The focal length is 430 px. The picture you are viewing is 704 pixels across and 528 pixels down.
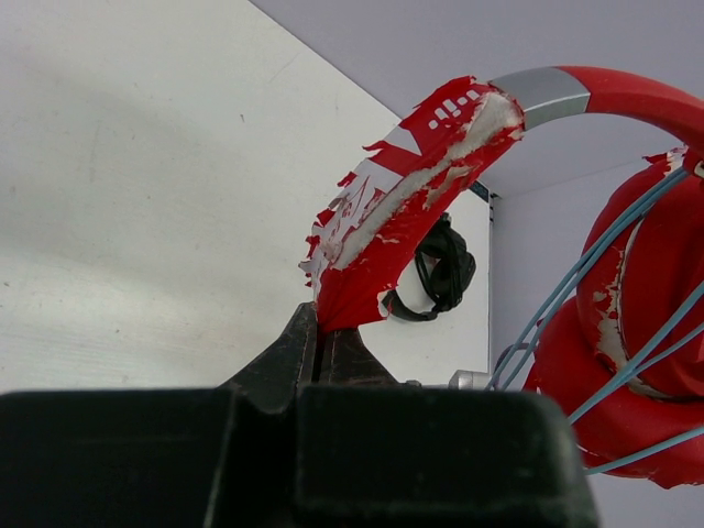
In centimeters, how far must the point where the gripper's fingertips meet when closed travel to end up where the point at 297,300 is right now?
40.7

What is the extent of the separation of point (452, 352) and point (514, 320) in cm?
21.0

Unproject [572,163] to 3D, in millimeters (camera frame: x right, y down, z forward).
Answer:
(447, -205, 837)

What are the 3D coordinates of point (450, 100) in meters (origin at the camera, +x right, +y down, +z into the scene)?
(0.025, -0.039, 0.101)

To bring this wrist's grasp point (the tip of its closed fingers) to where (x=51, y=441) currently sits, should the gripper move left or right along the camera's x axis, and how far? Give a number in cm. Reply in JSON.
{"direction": "left", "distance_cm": 1.7}

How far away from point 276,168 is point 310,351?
19.27 inches

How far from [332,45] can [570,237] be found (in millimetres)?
588

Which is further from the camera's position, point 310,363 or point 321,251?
point 321,251

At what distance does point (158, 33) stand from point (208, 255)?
0.837 ft

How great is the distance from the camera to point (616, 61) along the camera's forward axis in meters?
0.600

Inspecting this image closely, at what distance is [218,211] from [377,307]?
0.417 meters

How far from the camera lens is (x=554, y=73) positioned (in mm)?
96

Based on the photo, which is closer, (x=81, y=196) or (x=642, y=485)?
(x=81, y=196)

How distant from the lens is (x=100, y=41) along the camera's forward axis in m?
0.434

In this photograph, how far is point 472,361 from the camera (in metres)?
0.804

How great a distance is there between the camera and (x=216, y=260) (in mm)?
485

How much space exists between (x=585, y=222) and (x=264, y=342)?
2.257 ft

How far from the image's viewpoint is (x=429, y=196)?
100 mm

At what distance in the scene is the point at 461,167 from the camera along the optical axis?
3.79 inches

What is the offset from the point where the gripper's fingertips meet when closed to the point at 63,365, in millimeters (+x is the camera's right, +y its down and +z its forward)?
(-239, 68, 222)

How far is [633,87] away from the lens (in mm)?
97

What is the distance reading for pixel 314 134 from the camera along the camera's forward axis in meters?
0.616

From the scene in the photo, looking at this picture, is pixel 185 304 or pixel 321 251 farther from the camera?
pixel 185 304

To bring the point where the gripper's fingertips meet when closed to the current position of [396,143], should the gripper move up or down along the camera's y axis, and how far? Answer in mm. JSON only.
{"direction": "up", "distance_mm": 47}

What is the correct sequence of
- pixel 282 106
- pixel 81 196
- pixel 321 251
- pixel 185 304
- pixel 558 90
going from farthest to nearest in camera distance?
pixel 282 106 → pixel 185 304 → pixel 81 196 → pixel 321 251 → pixel 558 90

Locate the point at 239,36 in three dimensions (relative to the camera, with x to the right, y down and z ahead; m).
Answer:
(-0.135, -0.297, 0.551)

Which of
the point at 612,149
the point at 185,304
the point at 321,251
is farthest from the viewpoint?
the point at 612,149
